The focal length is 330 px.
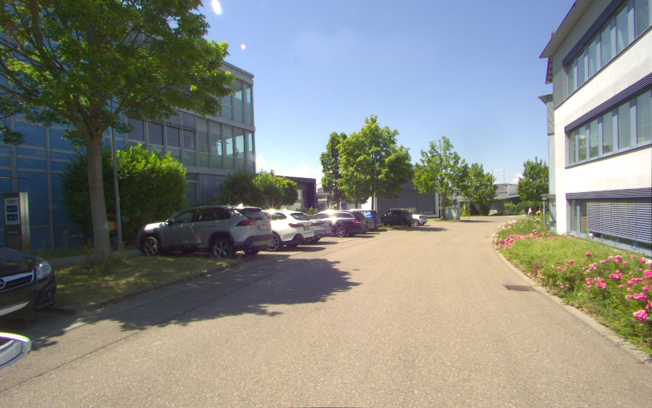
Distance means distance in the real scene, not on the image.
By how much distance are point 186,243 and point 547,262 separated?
9.55 meters

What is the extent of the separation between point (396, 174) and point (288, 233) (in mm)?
15249

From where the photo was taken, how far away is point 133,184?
1299 centimetres

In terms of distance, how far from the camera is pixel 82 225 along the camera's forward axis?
12.9 meters

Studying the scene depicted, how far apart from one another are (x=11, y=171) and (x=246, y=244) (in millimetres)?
10749

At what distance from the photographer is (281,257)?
34.8 feet

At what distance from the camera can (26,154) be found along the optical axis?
1346 cm

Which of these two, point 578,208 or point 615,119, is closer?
point 615,119

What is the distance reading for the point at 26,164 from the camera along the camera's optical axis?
13518mm

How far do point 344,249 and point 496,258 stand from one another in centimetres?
538

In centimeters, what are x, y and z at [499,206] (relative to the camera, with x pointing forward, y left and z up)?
(6613, -3435, 71)

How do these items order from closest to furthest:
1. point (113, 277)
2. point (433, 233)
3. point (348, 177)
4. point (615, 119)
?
point (113, 277) → point (615, 119) → point (433, 233) → point (348, 177)

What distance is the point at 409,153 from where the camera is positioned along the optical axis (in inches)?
1025

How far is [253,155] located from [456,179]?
78.9 feet

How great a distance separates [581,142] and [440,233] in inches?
372

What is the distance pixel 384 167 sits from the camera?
2873cm

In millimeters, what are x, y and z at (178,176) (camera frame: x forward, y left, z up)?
(14793, 6581, 1432)

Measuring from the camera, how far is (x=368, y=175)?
25.5 meters

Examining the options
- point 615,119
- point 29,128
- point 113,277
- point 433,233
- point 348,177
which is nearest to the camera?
point 113,277

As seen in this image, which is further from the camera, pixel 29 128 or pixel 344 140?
pixel 344 140

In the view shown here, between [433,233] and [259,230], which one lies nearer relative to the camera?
[259,230]

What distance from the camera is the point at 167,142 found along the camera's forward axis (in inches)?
777

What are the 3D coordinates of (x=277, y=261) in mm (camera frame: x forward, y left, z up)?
(9801, 1422, -1460)
